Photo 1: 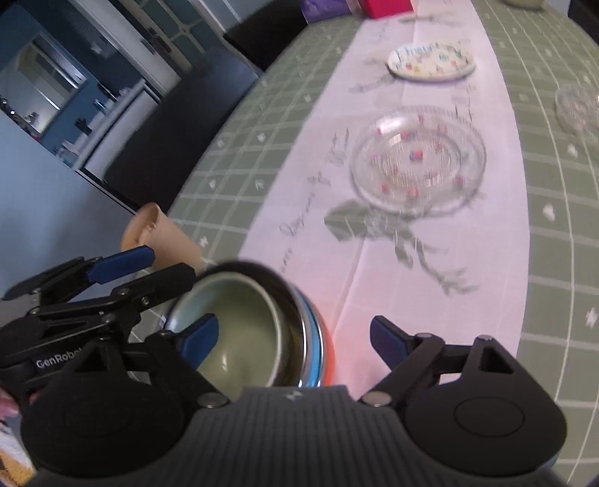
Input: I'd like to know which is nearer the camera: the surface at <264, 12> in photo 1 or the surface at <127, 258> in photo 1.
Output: the surface at <127, 258> in photo 1
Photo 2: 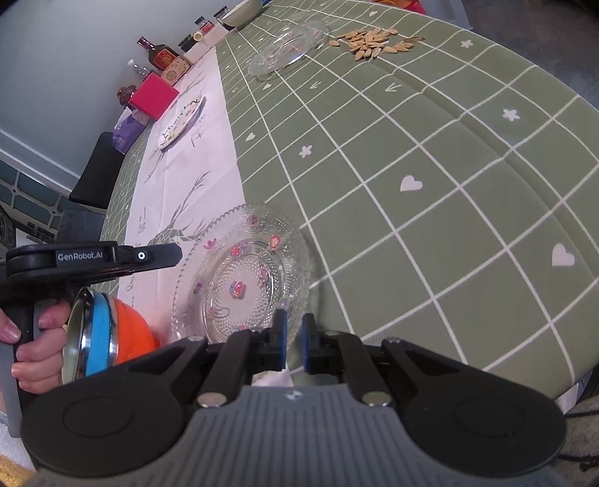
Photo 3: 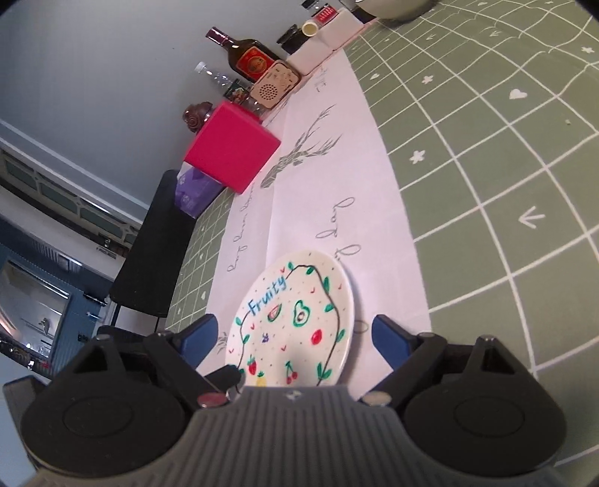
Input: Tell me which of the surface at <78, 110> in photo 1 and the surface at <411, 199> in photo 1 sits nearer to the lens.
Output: the surface at <411, 199> in photo 1
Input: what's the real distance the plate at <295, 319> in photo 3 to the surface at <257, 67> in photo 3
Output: about 605 mm
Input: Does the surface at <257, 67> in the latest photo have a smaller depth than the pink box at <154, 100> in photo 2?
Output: yes
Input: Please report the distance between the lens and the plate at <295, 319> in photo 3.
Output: about 205 mm
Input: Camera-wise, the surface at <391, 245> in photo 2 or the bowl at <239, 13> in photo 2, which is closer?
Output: the surface at <391, 245> in photo 2
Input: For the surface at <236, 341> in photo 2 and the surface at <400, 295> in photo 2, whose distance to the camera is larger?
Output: the surface at <400, 295> in photo 2
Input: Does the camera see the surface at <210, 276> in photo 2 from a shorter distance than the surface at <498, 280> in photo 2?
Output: no
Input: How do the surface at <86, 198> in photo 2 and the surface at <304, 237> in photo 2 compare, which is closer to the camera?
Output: the surface at <304, 237> in photo 2
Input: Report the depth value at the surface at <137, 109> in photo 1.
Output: about 1450 mm
